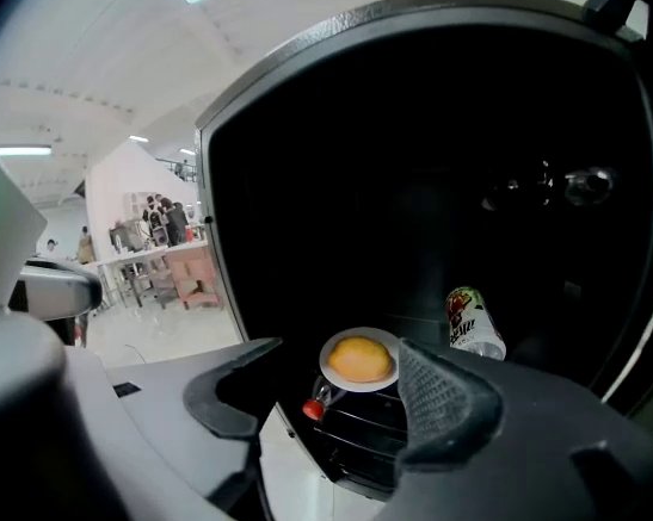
(1) Where along the depth axis is pixel (205, 174), counting from the camera in cm? Leave out the unit.
Solution: 16.0
(2) Estimate the camera's range to pixel (422, 315). Give it in cm. Leave out the unit.
Solution: 42.4
(3) At which pixel can you see a printed can, and how far away, in cm?
Solution: (469, 320), 25.1 cm
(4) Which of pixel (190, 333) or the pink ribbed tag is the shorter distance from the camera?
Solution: no pink ribbed tag in view
